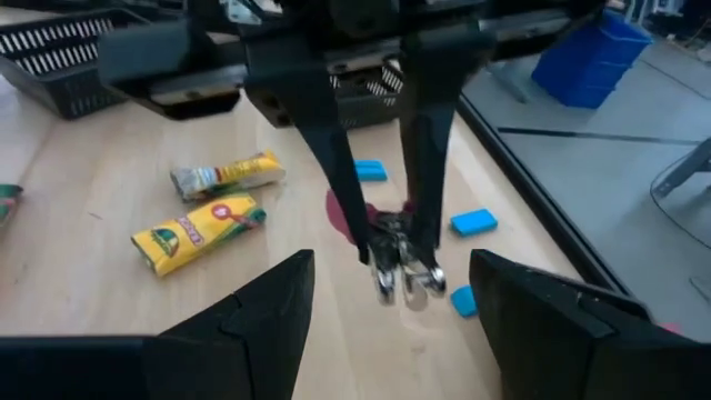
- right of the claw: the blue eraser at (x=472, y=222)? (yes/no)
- yes
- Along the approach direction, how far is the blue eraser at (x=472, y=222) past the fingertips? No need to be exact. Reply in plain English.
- The axial distance from the jaws to the blue eraser at (x=472, y=222) is 24 centimeters.
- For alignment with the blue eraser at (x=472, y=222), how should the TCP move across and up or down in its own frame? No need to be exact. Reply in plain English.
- Aligning the claw with the blue eraser at (x=472, y=222) in the tool frame takes 10 centimeters right and 9 centimeters down.
